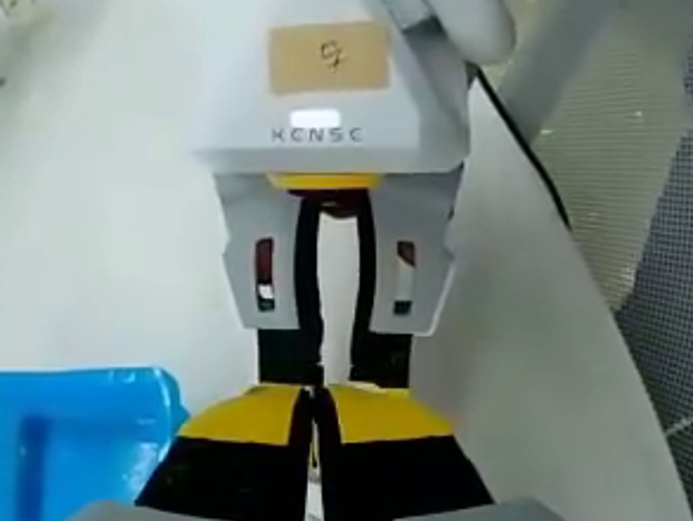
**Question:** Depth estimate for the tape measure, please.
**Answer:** Not in view

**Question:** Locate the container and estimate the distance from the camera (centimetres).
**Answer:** (53, 479), 21.7 centimeters

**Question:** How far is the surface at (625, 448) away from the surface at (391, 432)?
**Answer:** 19.4 centimeters

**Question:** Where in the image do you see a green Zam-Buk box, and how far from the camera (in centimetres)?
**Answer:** Not in the image

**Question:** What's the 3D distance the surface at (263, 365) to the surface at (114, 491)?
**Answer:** 12.0 centimeters

